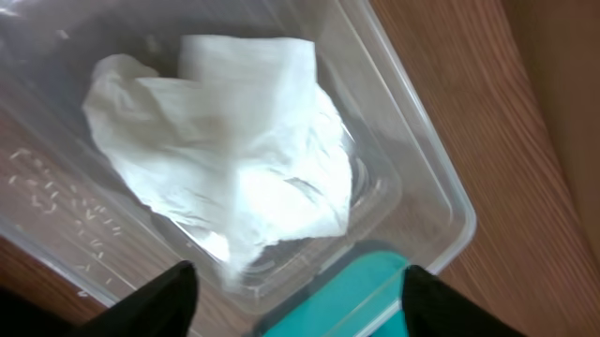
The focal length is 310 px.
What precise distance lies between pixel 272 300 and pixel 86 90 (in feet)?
0.763

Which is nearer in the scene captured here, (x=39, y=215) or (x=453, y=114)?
(x=39, y=215)

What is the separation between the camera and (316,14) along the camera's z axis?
0.757ft

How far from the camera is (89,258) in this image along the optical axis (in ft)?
0.783

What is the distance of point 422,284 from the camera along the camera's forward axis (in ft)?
0.266

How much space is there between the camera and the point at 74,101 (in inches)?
8.01

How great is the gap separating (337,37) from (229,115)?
109mm

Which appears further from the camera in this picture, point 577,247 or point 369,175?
point 577,247

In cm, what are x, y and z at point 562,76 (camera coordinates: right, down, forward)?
(24.1, -8.6, 27.9)

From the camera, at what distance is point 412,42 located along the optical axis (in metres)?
0.263

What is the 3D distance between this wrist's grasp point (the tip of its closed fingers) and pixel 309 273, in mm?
206

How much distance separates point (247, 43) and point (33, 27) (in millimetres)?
133

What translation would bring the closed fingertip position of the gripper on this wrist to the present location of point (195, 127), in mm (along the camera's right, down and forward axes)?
(-67, -60, 99)

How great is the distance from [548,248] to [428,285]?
1.407 ft

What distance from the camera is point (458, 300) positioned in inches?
2.72

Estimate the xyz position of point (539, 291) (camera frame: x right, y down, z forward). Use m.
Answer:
(0.322, 0.165, 0.408)

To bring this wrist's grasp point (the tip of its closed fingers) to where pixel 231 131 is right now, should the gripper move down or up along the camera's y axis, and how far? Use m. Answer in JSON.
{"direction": "up", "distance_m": 0.059}

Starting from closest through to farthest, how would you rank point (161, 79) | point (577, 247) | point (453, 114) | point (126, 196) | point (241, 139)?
point (161, 79) < point (241, 139) < point (126, 196) < point (453, 114) < point (577, 247)

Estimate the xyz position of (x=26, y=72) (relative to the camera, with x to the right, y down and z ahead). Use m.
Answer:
(-0.176, -0.062, 0.193)

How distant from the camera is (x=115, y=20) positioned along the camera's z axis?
0.197 meters

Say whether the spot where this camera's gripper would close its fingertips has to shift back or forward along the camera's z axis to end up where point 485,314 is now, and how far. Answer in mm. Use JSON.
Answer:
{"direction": "back", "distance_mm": 31}

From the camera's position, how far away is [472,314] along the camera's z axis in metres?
0.063

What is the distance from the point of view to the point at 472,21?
272mm

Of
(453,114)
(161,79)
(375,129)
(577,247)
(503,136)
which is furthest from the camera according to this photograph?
(577,247)

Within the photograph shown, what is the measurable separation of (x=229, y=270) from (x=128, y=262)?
0.082m

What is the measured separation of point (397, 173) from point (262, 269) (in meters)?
0.150

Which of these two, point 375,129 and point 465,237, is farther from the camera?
point 375,129
